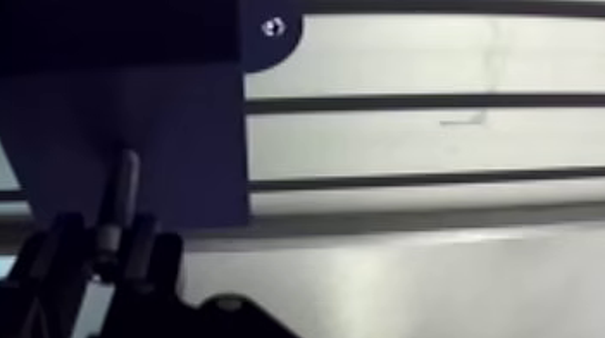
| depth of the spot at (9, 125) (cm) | 17.8 |
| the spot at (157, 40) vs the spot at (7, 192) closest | spot at (157, 40) |
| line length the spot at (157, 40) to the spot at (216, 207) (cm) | 6.1 |
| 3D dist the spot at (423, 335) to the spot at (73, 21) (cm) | 30.9 |
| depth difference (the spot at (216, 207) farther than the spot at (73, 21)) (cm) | 3.1 |
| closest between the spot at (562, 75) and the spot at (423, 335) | spot at (562, 75) |
